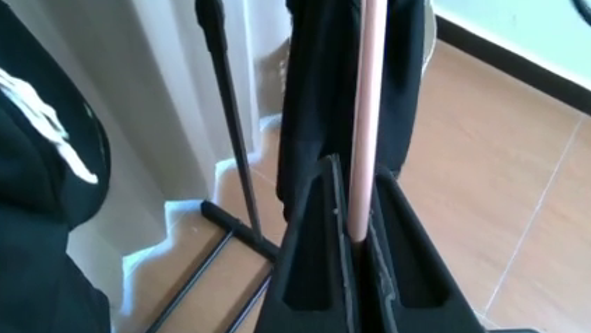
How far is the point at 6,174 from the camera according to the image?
1.069 feet

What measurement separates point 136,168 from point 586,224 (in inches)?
48.74

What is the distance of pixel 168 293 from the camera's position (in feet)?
3.92

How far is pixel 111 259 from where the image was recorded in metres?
1.13

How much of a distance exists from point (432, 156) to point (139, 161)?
34.22 inches

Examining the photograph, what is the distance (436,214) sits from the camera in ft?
4.30

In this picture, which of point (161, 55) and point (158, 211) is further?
point (158, 211)

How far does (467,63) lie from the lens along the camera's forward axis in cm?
164.4

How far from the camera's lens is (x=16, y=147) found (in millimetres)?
322

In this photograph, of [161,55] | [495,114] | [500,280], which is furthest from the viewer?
[495,114]

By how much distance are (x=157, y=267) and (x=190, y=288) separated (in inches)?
4.47

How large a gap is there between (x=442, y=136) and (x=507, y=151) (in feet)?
0.69

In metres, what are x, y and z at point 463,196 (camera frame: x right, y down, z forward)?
(0.501, 0.090, 1.338)

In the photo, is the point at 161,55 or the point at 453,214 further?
the point at 453,214

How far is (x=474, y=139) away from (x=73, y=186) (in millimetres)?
1289

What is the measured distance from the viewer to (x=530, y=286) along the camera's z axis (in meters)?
1.18

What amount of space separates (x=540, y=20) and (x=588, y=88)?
0.27 m

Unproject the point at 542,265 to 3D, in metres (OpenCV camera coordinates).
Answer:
(0.683, 0.272, 1.210)

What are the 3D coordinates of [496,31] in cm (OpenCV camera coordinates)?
(69.1, -46.3, 155.6)

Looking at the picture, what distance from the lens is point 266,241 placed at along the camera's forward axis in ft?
4.12

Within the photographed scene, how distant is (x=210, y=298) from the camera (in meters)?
1.19

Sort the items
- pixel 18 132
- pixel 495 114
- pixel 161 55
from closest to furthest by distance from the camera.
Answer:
pixel 18 132 < pixel 161 55 < pixel 495 114

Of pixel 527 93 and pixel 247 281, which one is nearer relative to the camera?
pixel 247 281
